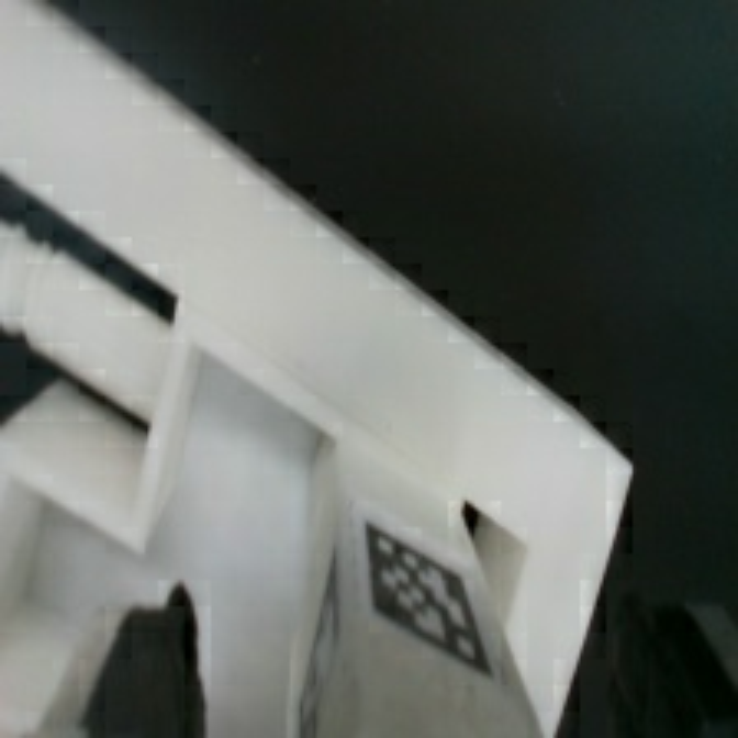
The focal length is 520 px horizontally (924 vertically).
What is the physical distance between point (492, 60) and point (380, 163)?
0.112 feet

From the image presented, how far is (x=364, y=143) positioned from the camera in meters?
0.141

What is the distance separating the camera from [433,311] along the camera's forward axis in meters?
0.116

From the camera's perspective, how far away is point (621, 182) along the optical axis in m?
0.149

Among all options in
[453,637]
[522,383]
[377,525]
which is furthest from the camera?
[522,383]

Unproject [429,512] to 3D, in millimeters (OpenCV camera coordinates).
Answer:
(12, 18, 111)

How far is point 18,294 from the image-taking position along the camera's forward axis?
0.398 ft

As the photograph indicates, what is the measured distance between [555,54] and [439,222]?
0.040 meters

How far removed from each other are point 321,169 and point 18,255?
0.238ft

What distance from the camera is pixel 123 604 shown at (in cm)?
14.7

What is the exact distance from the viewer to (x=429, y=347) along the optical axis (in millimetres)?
117

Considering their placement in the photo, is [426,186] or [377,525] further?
[426,186]

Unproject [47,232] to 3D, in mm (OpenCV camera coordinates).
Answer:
(-84, -19, 135)

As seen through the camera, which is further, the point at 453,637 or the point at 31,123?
the point at 31,123

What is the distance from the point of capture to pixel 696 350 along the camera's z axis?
0.517 feet

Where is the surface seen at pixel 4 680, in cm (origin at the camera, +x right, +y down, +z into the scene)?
(-8.9, 4.3, 12.5)

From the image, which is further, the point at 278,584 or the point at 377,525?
the point at 278,584

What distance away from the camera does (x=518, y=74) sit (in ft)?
0.469

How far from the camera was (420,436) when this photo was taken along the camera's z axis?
0.392 ft

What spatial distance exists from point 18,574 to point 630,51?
0.609ft

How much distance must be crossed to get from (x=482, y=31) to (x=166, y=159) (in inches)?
3.29

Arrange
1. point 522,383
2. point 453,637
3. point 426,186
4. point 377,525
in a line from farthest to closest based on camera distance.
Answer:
point 426,186
point 522,383
point 377,525
point 453,637
